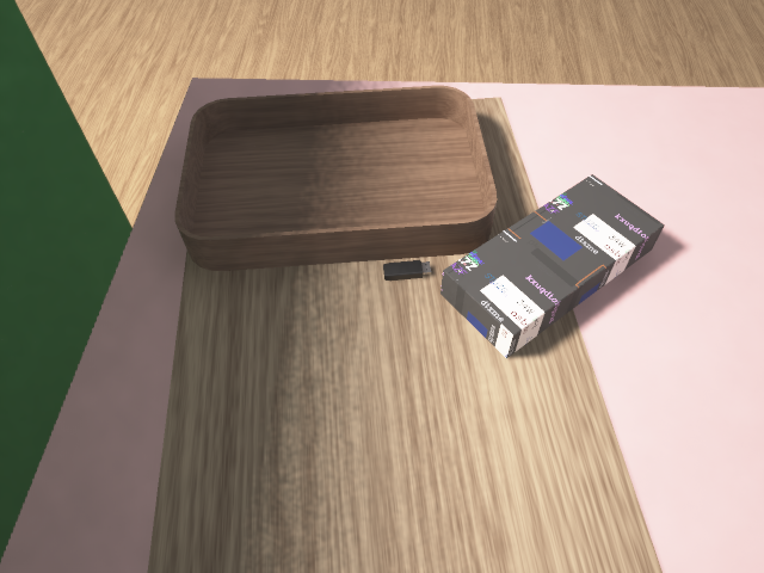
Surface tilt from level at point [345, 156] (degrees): 0
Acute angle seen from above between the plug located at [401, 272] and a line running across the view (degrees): 6
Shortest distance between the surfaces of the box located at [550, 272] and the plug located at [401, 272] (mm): 24
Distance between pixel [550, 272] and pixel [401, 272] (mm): 146
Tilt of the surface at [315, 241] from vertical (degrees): 0
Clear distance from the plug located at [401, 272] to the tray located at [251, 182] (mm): 10
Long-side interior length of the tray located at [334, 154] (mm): 320
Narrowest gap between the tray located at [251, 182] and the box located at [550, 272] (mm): 20
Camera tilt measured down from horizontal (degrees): 54
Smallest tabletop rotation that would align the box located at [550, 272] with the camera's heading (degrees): 54
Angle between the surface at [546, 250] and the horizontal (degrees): 0
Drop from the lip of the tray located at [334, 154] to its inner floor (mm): 45
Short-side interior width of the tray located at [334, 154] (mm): 215
